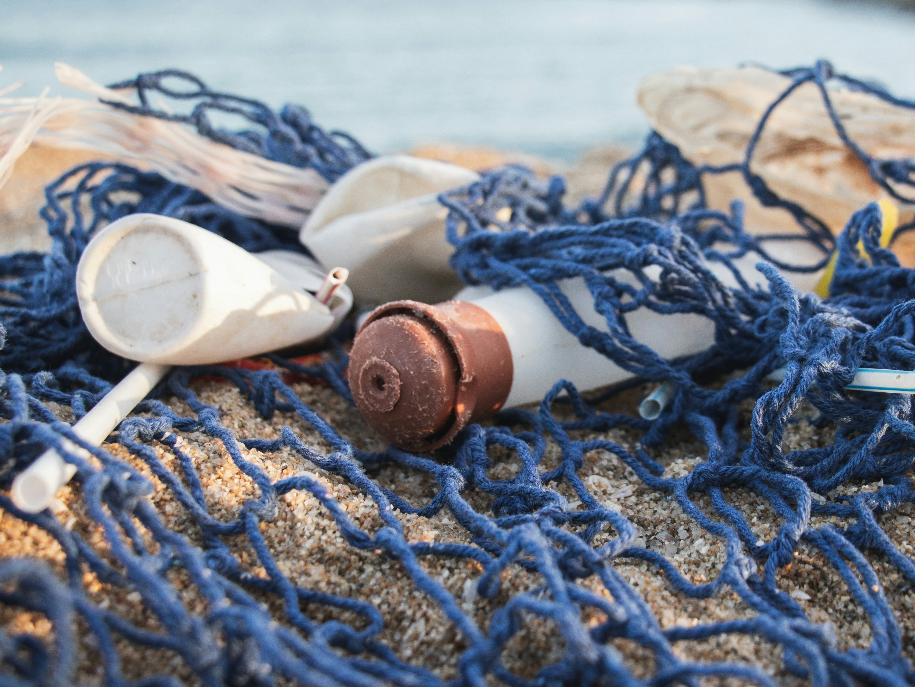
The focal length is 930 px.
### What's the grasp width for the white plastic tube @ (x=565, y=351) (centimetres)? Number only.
4.1

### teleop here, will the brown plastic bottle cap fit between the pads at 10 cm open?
yep

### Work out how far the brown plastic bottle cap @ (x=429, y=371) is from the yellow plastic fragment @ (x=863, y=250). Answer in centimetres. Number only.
17.8

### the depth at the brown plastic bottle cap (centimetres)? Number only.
29.8

